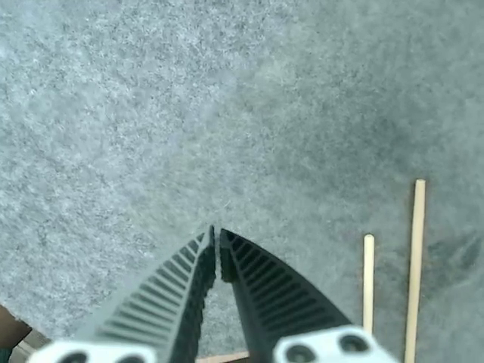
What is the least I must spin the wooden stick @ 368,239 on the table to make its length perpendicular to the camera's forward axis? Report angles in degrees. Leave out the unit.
85
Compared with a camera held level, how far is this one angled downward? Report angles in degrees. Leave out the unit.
74
